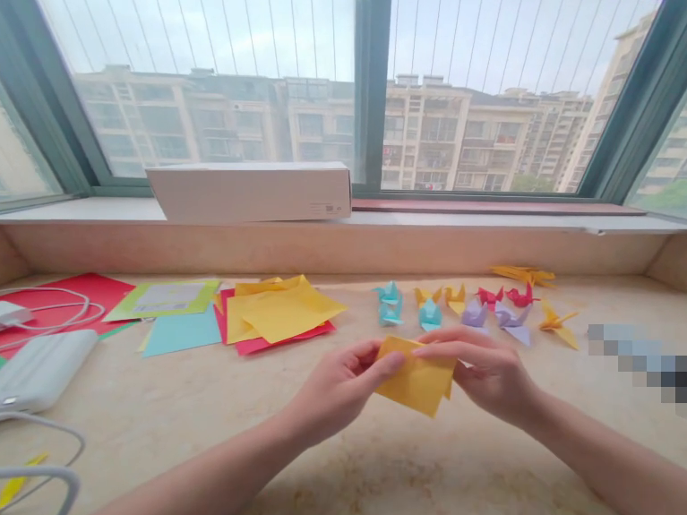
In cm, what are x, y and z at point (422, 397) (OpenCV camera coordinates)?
(7.3, 16.8, 24.6)

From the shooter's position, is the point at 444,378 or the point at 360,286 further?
the point at 360,286

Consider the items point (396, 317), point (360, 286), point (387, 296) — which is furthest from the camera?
point (360, 286)

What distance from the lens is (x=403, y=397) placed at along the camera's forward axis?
25.3 cm

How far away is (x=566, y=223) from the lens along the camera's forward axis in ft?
2.034

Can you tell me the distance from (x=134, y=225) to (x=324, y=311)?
45.4 cm

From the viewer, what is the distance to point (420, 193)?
0.826m

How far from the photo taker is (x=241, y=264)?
0.683 metres

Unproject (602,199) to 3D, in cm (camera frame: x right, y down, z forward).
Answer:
(82.2, -24.6, 80.0)

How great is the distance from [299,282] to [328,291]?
66mm

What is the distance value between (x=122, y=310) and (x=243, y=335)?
0.255m

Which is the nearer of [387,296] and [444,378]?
[444,378]

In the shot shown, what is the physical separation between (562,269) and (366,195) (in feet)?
1.935

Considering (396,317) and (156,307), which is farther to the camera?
(156,307)

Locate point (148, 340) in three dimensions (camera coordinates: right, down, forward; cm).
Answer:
(-28.4, 16.5, 46.2)

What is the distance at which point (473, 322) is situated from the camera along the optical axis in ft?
1.459

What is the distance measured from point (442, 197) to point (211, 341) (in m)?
0.739

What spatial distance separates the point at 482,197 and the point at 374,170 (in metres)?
0.345

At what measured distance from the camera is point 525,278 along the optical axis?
0.611 m

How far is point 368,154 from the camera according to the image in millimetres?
765

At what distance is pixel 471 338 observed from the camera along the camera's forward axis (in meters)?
0.253

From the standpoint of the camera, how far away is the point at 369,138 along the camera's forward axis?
74.6cm

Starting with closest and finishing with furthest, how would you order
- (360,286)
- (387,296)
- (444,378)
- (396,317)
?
(444,378) → (396,317) → (387,296) → (360,286)
